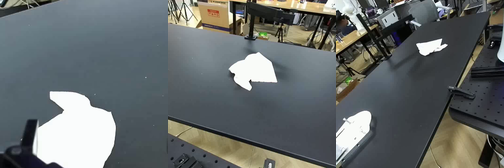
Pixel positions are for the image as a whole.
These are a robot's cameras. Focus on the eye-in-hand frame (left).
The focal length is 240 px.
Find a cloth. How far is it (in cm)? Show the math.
Location: (77, 137)
Opposite edges: (48, 121), (111, 152)
Apparent size = √((111 − 48)² + (152 − 121)²) = 70 px
Actual size ≈ 16.7 cm
Distance = focal length × actual size ÷ apparent size = 240 × 16.7 ÷ 70 = 57.3 cm
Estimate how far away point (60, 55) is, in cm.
52.5
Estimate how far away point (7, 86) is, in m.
0.526
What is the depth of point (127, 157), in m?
0.573
